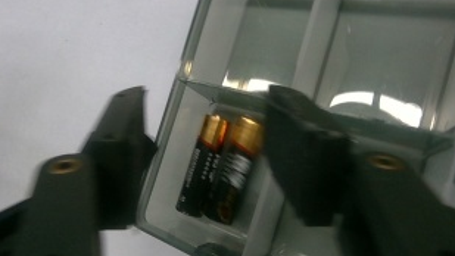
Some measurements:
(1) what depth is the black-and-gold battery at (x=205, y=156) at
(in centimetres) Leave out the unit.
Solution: 15.3
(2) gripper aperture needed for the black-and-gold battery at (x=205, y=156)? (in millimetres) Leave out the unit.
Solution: 12
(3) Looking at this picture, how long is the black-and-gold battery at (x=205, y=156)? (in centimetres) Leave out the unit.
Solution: 5.0
